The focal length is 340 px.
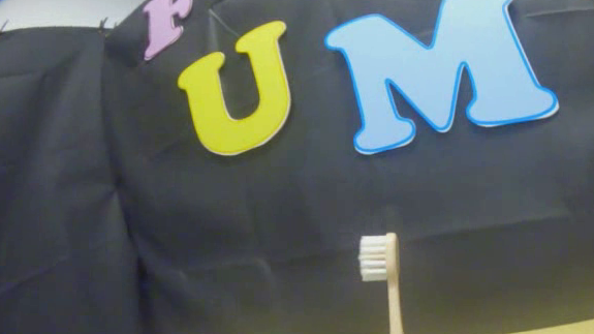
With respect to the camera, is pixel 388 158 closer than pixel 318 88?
Yes

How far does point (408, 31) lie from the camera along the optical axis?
0.556m

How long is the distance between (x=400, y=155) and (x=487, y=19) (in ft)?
1.104

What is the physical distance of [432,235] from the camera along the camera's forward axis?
52.6 cm

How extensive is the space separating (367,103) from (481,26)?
0.269 m

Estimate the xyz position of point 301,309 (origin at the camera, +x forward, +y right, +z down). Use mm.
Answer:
(677, -2, 353)

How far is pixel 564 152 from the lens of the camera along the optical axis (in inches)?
15.86

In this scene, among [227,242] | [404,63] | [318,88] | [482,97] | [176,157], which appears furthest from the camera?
[176,157]

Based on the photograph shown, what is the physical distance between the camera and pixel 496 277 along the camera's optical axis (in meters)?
0.458

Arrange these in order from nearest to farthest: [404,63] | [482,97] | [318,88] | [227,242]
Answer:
[482,97] < [404,63] < [318,88] < [227,242]

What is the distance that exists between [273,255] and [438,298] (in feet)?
1.210

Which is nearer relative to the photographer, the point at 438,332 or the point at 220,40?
the point at 438,332

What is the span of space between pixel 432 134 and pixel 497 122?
11.4 cm

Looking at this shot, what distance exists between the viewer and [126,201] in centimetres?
92.6

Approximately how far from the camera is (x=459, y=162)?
505 mm

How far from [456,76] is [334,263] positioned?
0.463 metres

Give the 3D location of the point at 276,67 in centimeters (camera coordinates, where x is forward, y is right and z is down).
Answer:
(71.2, -5.7, -25.1)

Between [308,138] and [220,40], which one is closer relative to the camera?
[308,138]

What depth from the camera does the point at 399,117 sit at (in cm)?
56.6

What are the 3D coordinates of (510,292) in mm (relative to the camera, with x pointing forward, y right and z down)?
(441, 361, 231)

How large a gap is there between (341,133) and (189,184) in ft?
1.430

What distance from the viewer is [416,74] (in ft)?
1.798

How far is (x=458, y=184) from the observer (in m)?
0.504
